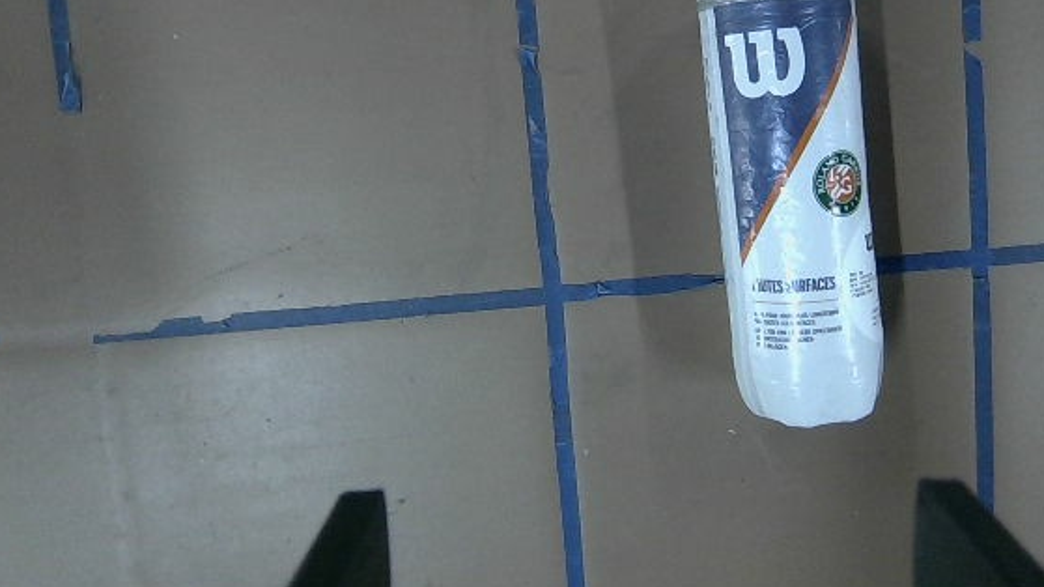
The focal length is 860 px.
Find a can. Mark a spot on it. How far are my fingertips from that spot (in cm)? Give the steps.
Where the fingertips would meet: at (646, 511), depth ≈ 16.0 cm
Can: at (777, 38), depth ≈ 39.5 cm
Ahead = object depth - fingertip depth = 39.5 - 16.0 = 23.5 cm
Right of the fingertips ≈ 7.6 cm
Down from the fingertips ≈ -12.8 cm
Distance = √(ahead² + right² + down²) = √(23.5² + 7.6² + (-12.8)²) = 27.8 cm
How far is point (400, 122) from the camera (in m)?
0.46
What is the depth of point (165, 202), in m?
0.46
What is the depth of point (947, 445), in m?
0.49
